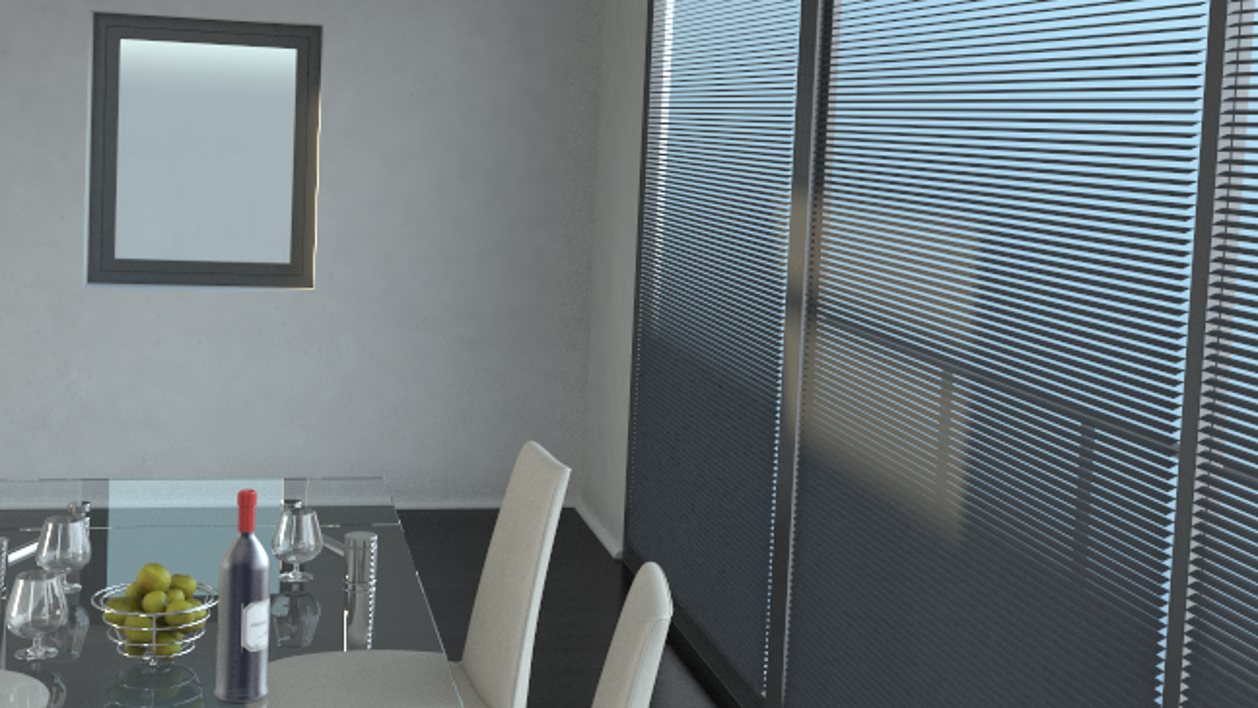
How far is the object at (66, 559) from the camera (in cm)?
323.1
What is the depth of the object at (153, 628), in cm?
283.9
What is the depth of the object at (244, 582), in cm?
268.0
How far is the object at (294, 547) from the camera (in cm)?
338.8
